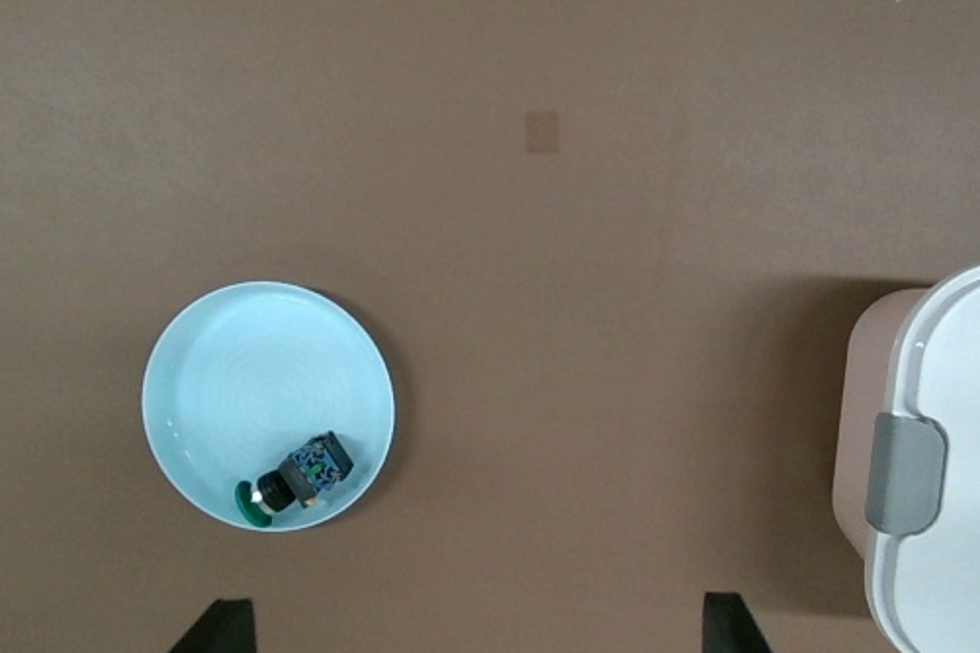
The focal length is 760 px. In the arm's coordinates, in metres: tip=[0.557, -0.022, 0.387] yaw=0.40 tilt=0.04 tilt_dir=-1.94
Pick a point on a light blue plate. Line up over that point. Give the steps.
Light blue plate: at (263, 366)
Spot straight below the gripper: (533, 347)
Gap right in the image ~ -0.201 m
Gap up in the image ~ -0.011 m
Image right, in the arm's axes = (cos(yaw), sin(yaw)) = (cos(0.40), sin(0.40)) = (0.921, 0.389)
Image up, in the arm's axes = (-sin(yaw), cos(yaw)) = (-0.389, 0.921)
Move = gap right * image right + gap up * image up = -0.201 * (0.921, 0.389) + (-0.011) * (-0.389, 0.921) = (-0.181, -0.088) m
Target = tip + move = (0.557, -0.022) + (-0.181, -0.088) = (0.376, -0.110) m
Distance to move = sqrt((-0.181)**2 + (-0.088)**2) = 0.201 m
Lined up before moving (within 0.02 m)? 0.201 >= 0.02, so no
